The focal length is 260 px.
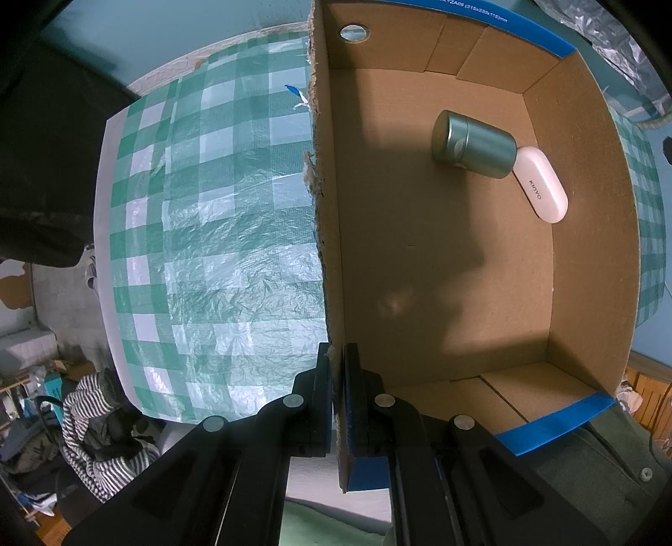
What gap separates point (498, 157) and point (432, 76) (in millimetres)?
111

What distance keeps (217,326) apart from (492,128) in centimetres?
27.8

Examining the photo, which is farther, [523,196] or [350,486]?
[523,196]

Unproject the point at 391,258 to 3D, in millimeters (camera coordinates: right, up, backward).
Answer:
(43, 19, -194)

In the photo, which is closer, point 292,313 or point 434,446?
point 434,446

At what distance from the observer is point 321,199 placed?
0.090 meters

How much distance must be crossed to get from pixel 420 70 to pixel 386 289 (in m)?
0.210

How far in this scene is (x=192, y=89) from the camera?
0.183 m

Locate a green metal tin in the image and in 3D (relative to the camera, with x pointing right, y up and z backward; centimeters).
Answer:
[475, 145], at (10.1, 9.8, -14.5)

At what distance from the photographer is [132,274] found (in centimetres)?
20.5

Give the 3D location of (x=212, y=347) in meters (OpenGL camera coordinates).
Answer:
(-0.110, -0.058, -0.209)

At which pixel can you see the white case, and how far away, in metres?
(542, 189), 0.159 metres

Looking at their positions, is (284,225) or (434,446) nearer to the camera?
(434,446)

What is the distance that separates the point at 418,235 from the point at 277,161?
0.420ft

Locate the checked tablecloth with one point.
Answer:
(202, 235)

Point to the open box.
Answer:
(588, 261)

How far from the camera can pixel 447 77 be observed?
0.173m

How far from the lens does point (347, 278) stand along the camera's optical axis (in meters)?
0.196

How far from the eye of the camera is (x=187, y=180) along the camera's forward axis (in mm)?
194

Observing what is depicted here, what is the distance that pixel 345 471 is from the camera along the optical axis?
104 millimetres

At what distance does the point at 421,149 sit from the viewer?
184 millimetres
